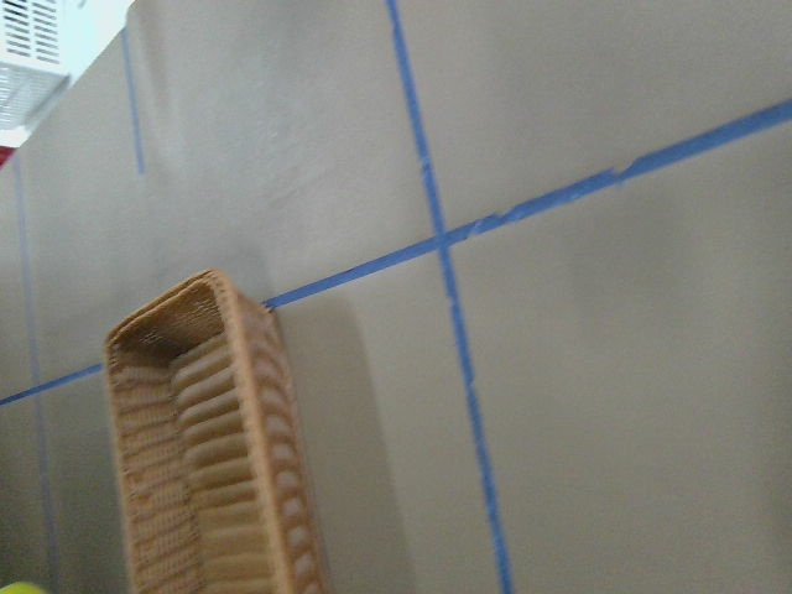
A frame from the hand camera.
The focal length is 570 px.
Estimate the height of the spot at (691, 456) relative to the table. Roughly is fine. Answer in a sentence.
It's 0 millimeters up.
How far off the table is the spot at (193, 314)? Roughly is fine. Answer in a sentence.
Its height is 41 millimeters.
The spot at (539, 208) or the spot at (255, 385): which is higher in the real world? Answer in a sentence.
It's the spot at (255, 385).
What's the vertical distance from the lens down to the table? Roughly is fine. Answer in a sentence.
The camera is at 340 millimeters.
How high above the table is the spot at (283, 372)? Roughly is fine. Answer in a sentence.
It's 16 millimeters up.
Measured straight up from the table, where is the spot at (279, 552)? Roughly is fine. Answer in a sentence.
Its height is 78 millimeters.
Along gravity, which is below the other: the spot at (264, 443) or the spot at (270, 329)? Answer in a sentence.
The spot at (270, 329) is lower.
